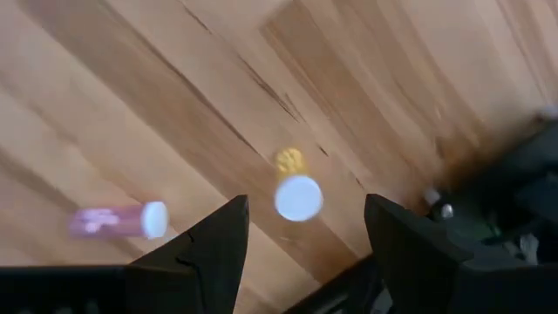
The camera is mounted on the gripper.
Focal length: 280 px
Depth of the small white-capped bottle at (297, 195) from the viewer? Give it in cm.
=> Roughly 15.9cm.
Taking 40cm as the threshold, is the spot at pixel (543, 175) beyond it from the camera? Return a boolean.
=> false
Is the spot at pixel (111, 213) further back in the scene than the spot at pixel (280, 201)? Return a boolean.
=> true
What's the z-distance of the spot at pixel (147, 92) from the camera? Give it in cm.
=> It's about 19.3cm away.
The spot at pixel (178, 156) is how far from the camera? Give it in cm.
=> Somewhere near 21.2cm.
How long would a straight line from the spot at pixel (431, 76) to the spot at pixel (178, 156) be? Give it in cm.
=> Approximately 19.7cm.
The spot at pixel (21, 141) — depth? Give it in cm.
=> Depth: 19.8cm.
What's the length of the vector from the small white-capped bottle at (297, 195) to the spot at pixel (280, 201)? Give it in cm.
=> About 1.0cm apart.
